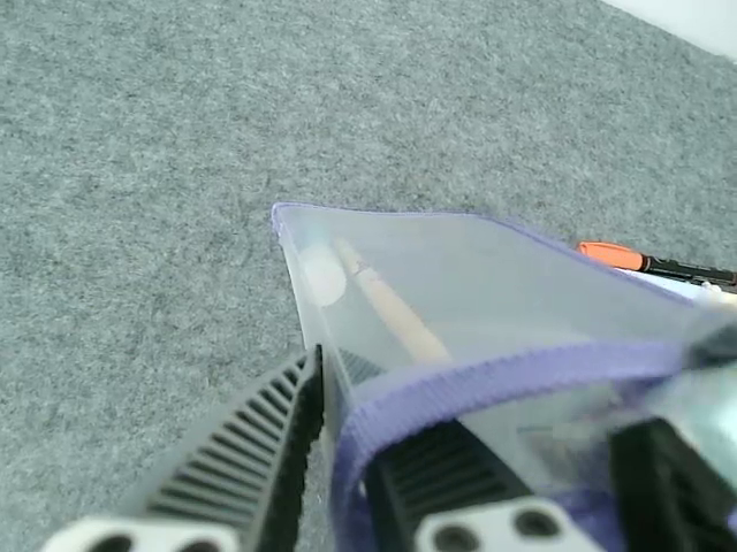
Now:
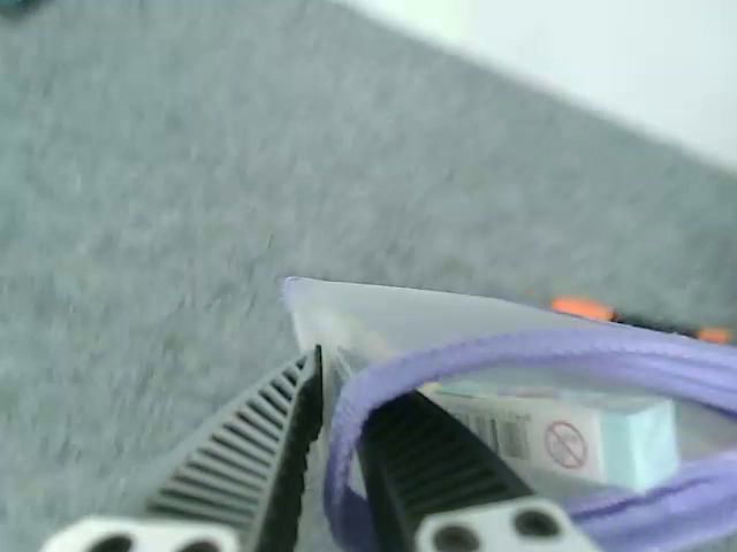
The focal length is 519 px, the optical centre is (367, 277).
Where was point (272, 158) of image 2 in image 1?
[267, 84]
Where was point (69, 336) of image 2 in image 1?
[50, 293]
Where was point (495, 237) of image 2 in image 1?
[520, 173]
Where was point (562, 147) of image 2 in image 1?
[599, 65]
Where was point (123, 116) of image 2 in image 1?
[96, 38]
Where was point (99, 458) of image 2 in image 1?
[91, 424]
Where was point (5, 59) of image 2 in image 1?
out of view
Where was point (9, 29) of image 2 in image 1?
out of view
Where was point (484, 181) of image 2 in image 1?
[508, 107]
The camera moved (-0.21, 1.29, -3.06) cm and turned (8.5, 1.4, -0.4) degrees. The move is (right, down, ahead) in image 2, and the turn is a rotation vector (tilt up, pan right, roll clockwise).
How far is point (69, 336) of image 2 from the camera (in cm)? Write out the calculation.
Match in image 1: (50, 293)
Lens distortion: small
Corrected for the turn = (50, 293) rotated by (-8.5, -1.4, 0.4) degrees = (27, 370)
Parallax in x = 27 - 69 = -42 px
Pixels from centre = 27 - 367 = -340 px
Depth = (focal length * move right - pixels from centre * move ahead) / parallax = (519 * (-0.21) - (-340) * (-3.06)) / (-42) = (-108.99 - 1040.4) / (-42) = -1149.39 / (-42) = 27.4 cm
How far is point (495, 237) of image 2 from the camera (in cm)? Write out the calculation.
Match in image 1: (520, 173)
Lens distortion: small
Corrected for the turn = (520, 173) rotated by (-8.5, -1.4, 0.4) degrees = (504, 253)
Parallax in y = 253 - 237 = 16 px
Pixels from centre = 253 - 277 = -24 px
Depth = (focal length * move down - pixels from centre * move ahead) / parallax = (519 * 1.29 - (-24) * (-3.06)) / 16 = (669.51 - 73.44) / 16 = 596.07 / 16 = 37.3 cm
